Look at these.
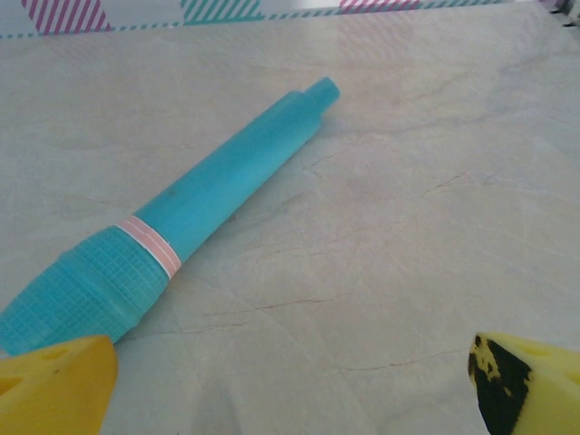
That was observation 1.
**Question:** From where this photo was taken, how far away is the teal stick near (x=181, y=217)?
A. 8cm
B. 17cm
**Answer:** B

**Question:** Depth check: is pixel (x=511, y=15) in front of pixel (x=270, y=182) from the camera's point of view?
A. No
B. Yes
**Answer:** A

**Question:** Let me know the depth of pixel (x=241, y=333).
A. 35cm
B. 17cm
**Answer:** B

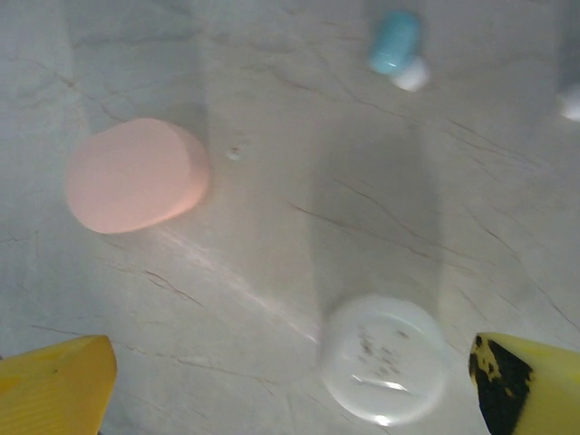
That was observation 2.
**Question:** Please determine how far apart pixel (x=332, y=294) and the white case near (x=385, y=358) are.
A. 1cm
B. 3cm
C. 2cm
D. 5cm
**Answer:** B

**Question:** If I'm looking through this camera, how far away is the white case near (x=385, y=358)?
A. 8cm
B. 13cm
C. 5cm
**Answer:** B

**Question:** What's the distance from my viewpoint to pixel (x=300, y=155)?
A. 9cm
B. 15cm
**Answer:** B

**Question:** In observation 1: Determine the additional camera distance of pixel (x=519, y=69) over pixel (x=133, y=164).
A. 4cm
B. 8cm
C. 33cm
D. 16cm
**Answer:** A

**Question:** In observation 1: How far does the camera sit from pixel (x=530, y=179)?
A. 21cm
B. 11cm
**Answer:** A

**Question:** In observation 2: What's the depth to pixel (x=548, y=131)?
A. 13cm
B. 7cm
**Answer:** A

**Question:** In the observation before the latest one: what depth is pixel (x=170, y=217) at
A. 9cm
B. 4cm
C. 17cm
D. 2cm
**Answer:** C

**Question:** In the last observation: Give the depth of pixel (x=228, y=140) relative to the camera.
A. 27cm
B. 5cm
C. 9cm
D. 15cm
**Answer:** D

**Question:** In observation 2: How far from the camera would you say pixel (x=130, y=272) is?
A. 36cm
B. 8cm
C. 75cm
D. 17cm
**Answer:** D

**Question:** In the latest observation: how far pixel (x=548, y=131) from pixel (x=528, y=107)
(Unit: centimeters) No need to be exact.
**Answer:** 1cm

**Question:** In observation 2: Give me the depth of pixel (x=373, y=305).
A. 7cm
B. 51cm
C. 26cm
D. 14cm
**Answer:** D

